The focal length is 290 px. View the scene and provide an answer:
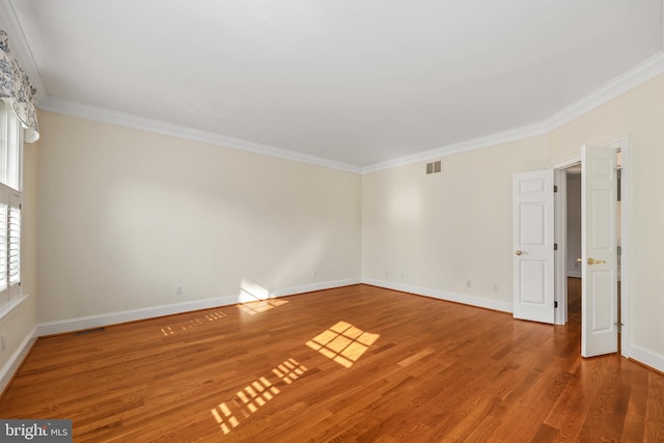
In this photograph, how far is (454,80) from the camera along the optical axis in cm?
308

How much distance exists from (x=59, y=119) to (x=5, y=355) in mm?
2773

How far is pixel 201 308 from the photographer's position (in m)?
4.70

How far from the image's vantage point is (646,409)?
2131 millimetres

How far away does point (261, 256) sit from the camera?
545cm

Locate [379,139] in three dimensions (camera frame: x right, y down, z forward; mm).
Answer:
(820, -1423, 5051)

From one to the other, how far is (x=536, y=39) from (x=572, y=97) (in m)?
1.57

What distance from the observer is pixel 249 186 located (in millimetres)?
5332

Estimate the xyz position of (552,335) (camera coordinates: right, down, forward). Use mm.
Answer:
(2755, 1426, 3635)

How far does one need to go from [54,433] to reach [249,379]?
49.8 inches

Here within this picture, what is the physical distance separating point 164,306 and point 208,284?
0.68 metres

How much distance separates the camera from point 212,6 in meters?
2.10

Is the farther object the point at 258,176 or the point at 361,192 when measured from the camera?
the point at 361,192

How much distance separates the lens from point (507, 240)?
183 inches

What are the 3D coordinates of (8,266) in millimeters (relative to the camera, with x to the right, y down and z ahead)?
(-2869, 396, 2582)

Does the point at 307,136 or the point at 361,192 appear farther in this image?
the point at 361,192

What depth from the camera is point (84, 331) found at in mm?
3697

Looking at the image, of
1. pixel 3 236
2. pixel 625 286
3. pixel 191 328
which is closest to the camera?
pixel 3 236

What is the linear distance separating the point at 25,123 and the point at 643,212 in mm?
5883

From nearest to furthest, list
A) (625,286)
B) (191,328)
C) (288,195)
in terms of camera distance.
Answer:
(625,286) < (191,328) < (288,195)

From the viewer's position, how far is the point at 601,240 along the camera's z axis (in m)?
3.12

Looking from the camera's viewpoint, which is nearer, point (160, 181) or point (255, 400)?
point (255, 400)

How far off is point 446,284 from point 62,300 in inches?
228
